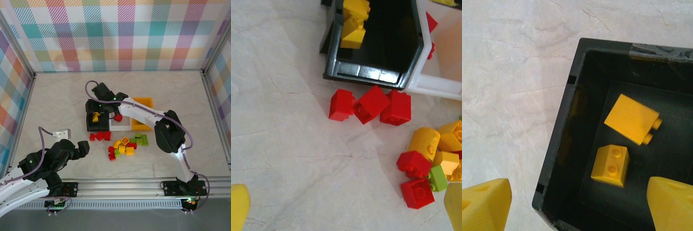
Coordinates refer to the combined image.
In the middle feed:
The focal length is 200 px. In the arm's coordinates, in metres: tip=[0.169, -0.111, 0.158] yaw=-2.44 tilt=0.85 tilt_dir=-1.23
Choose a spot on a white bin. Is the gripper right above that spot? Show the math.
White bin: pixel (447, 55)
Spot straight below the gripper: (297, 189)
Error right in the picture ~ 0.245 m
Error up in the picture ~ 0.226 m
Picture right, in the arm's axes = (cos(yaw), sin(yaw)) = (cos(-2.44), sin(-2.44)) = (-0.764, -0.645)
Picture up, in the arm's axes = (-sin(yaw), cos(yaw)) = (0.645, -0.764)
Move = error right * picture right + error up * picture up = 0.245 * (-0.764, -0.645) + 0.226 * (0.645, -0.764) = (-0.041, -0.331) m
Goal = tip + move = (0.169, -0.111) + (-0.041, -0.331) = (0.128, -0.442) m
Length of the move = sqrt((-0.041)**2 + (-0.331)**2) = 0.334 m
Lined up (within 0.02 m)? 0.334 >= 0.02, so no
